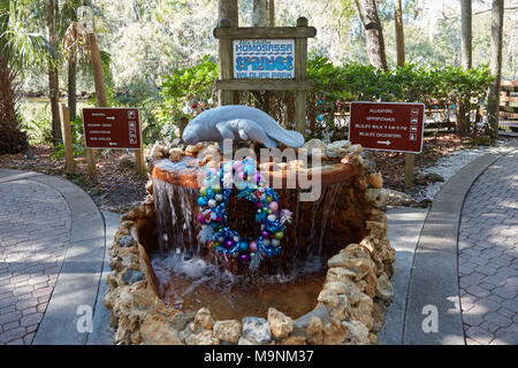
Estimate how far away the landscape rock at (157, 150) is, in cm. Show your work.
Edge pixels: (157, 142), (157, 159)
Actual span ≈ 19.7 cm
Span in pixels = 159 - 142 = 17 px
Focal length ≈ 410 px
Depth = focal length × actual span / span in pixels = 410 × 19.7 / 17 = 475.1 cm
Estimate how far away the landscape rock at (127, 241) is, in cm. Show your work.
Edge pixels: (118, 242), (134, 242)
Actual span ≈ 16.4 cm
Span in pixels = 134 - 118 = 16 px
Depth = focal length × actual span / span in pixels = 410 × 16.4 / 16 = 420.2 cm
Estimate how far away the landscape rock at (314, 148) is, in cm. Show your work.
Edge pixels: (300, 148), (326, 148)
Actual span ≈ 29.8 cm
Span in pixels = 326 - 300 = 26 px
Depth = focal length × actual span / span in pixels = 410 × 29.8 / 26 = 469.9 cm
